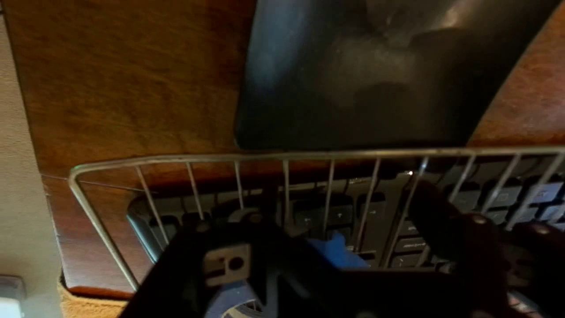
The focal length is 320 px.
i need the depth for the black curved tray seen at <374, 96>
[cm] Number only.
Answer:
11.8
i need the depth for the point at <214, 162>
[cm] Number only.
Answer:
17.7
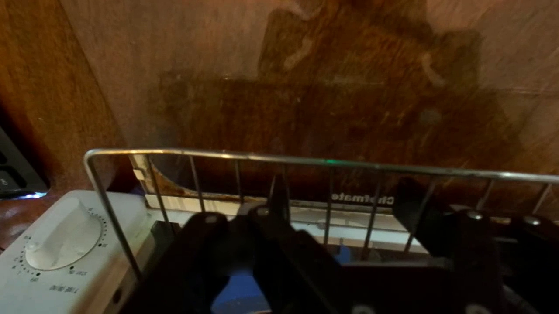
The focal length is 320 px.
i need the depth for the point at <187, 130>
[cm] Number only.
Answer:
21.0
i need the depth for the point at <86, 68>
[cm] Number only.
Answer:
19.2
